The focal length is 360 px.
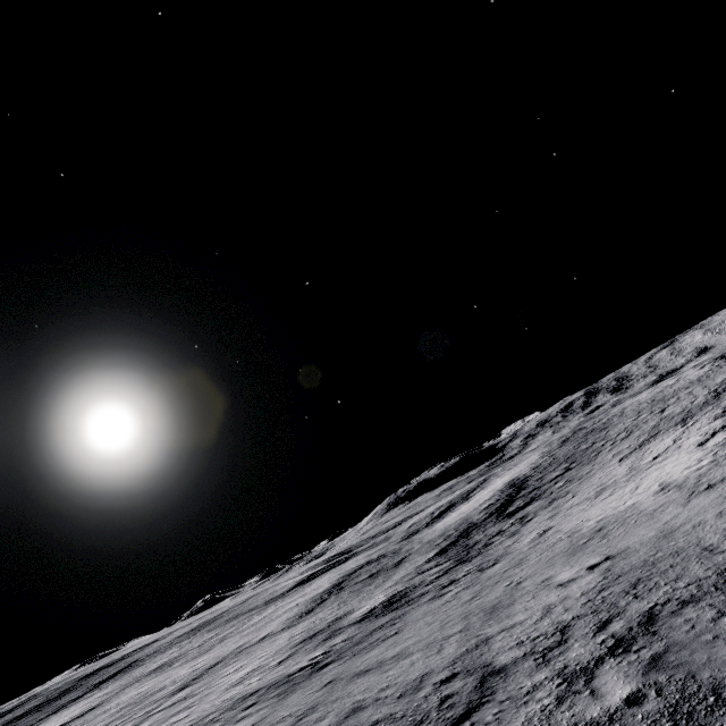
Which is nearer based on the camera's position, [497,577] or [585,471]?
[497,577]

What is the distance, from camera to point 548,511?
78.1ft

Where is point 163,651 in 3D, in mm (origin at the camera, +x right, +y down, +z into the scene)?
(-28022, 40635, 51094)

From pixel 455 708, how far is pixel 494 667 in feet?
5.09

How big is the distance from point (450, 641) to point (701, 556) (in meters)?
7.65

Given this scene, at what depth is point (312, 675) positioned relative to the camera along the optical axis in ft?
47.4

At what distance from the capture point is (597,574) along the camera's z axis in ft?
38.1

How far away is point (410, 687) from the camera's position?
10.1m

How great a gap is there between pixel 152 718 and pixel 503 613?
20.7 m

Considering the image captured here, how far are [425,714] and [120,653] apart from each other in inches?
3673

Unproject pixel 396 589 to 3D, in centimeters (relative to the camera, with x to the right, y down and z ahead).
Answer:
(213, 1443, 2314)

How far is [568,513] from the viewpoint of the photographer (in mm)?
20953

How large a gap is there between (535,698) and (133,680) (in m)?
52.7

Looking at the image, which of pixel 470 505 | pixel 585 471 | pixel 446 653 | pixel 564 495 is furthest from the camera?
pixel 470 505

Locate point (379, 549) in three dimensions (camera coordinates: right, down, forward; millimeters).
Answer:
(2202, 24980, 48594)

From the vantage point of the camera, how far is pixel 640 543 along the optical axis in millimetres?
12258

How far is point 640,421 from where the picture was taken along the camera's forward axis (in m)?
33.6

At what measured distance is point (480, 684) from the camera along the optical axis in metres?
8.77

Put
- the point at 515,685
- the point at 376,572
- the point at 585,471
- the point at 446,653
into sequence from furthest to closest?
the point at 376,572
the point at 585,471
the point at 446,653
the point at 515,685

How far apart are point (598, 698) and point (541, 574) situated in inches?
313

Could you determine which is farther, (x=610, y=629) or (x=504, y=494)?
(x=504, y=494)

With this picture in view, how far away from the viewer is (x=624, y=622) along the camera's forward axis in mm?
8562

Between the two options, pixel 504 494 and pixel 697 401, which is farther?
pixel 504 494
